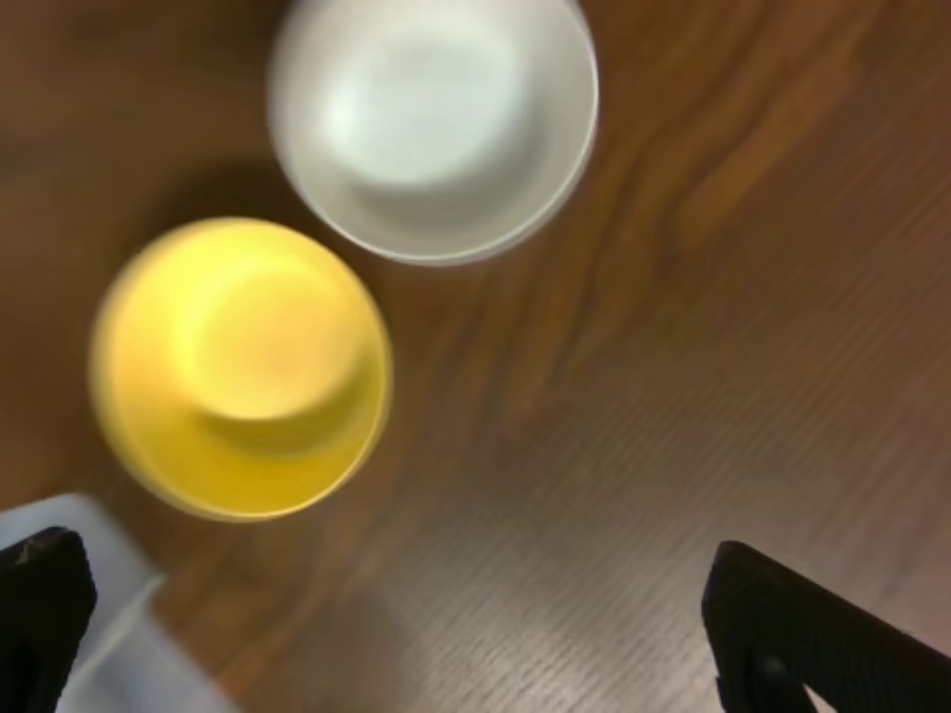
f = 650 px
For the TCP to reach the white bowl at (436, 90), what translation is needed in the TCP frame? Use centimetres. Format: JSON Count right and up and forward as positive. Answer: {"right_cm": 1.9, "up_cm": 6.0, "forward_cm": 22.8}
